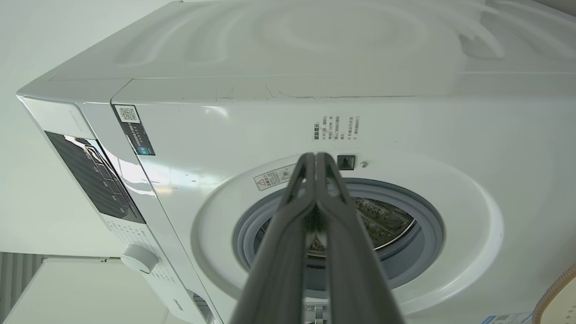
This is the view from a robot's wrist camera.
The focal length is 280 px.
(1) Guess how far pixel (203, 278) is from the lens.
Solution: 49.7cm
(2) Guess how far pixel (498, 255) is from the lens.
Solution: 42.9cm
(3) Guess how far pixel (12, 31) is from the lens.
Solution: 89.0cm
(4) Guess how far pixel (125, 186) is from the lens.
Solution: 36.7cm
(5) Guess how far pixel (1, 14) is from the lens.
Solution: 86.4cm
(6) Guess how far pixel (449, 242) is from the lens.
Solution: 43.8cm
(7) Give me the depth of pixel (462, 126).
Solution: 28.5cm
